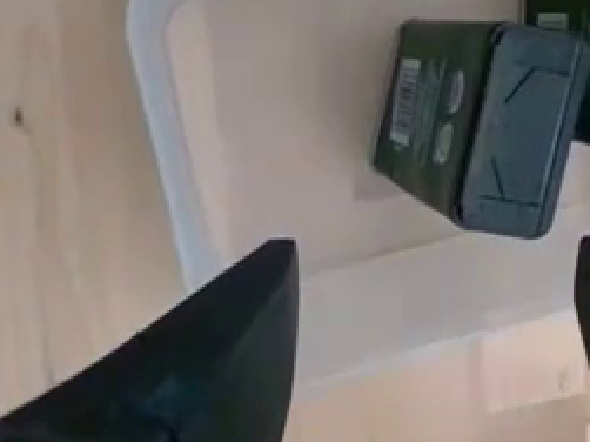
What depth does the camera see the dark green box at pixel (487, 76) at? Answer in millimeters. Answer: Its depth is about 206 mm.
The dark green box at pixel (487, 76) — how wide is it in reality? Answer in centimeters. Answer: I'd estimate 5.5 cm.
